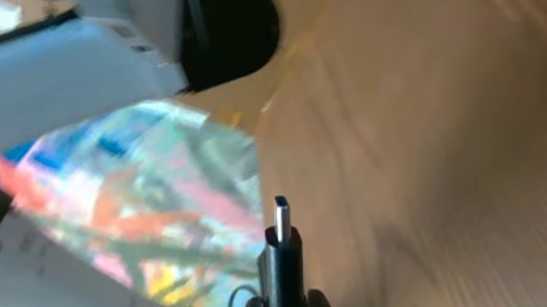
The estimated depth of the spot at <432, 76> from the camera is 0.426 metres.
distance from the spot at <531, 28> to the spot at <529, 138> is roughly 0.092 metres
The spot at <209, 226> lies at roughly 1.124 metres from the camera.
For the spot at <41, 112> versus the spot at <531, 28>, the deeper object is the spot at <531, 28>.
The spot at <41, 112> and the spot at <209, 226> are 0.910 metres apart.
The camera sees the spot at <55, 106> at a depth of 0.241 metres.
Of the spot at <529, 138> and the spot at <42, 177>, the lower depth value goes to the spot at <529, 138>.
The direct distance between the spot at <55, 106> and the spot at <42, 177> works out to 0.848 metres.
